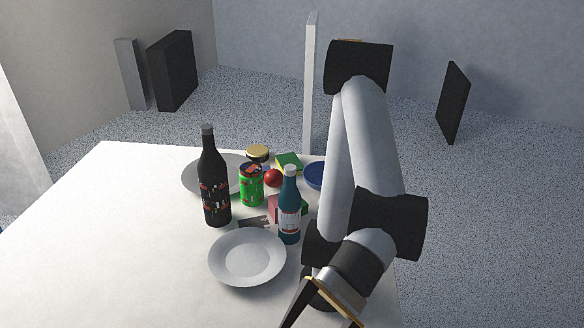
How much farther off is the sponge near (289, 159) than the bottle near (213, 181), in inches? Answer in JSON.

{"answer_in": 13.2}

How much farther off is point (231, 189) than point (373, 114), in inches? Answer in JSON.

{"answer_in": 21.6}

How much farther off is the plate near (246, 256) than point (288, 315), in inches? Answer in JSON.

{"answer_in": 17.5}

How much farther off is point (272, 153) than point (253, 239), in inches? Answer in JSON.

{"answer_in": 14.8}

